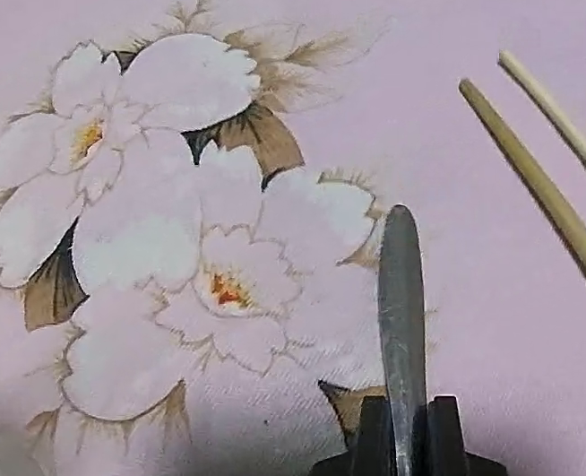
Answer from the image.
Operator: closer one? the spot at <113, 130> / the metal spoon at <403, 314>
Return JSON.
Robot: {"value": "metal spoon at <403, 314>"}
Operator: If I'm looking through this camera, how far away is the spot at <134, 363> (centimetres)? Return JSON.
Robot: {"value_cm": 12.4}
Operator: How long would a straight line from the spot at <29, 283> to the metal spoon at <403, 314> be (centimetres)? Return JSON.
Robot: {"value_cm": 10.1}
